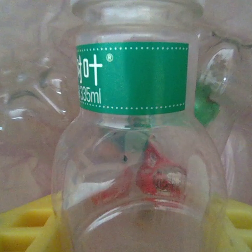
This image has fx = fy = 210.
Need to know if point (47, 71) is further from the camera than point (200, 66). -> nope
What's the distance from my viewpoint to point (43, 14)? -> about 0.115m
depth of point (58, 24) -> about 0.123m
the depth at point (42, 37)? -> about 0.124m
Give me the range from the camera to point (22, 212). -> about 0.072m
Guess how far point (189, 15) is from the lens. -> about 0.149m
